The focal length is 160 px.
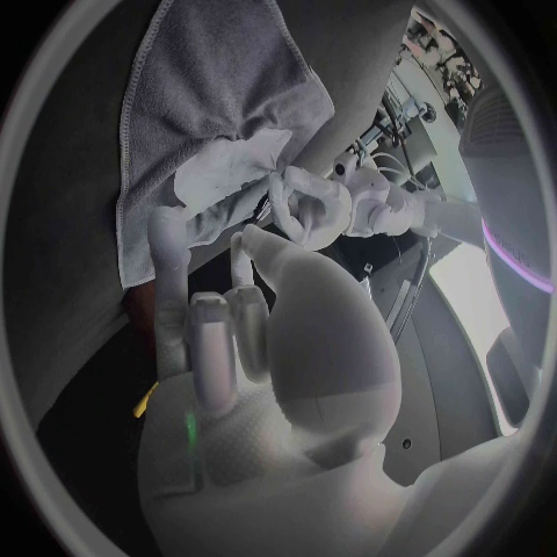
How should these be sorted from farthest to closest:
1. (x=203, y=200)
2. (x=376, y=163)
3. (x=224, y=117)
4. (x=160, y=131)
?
1. (x=376, y=163)
2. (x=203, y=200)
3. (x=224, y=117)
4. (x=160, y=131)

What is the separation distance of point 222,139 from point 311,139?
24.3 centimetres

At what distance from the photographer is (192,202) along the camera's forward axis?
17.0 cm

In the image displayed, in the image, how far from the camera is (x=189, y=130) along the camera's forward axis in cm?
9.5

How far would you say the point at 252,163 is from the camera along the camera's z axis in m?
0.211

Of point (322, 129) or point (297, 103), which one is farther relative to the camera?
point (322, 129)

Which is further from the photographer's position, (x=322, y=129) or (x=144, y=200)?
(x=322, y=129)

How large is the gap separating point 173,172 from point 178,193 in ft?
0.093

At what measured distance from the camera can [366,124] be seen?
41.1cm

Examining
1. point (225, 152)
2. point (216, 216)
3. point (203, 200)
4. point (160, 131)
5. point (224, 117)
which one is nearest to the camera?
point (160, 131)

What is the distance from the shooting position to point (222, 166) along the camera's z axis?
0.167 metres

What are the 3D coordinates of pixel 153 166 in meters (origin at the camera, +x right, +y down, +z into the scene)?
(-0.100, -0.074, 0.093)

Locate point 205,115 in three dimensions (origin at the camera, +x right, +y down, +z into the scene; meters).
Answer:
(-0.056, -0.107, 0.093)

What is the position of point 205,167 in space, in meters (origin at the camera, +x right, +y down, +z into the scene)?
(-0.076, -0.097, 0.145)

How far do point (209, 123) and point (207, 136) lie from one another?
0.011m

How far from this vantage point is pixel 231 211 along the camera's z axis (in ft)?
0.971

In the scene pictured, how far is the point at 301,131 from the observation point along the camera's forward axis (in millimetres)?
222

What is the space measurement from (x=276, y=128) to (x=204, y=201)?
128 millimetres

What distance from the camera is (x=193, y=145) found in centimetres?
10.9

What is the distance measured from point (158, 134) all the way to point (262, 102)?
10.7 centimetres

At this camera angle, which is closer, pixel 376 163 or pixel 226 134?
pixel 226 134

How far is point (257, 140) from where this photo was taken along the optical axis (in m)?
0.174

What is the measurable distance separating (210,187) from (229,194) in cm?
5.2
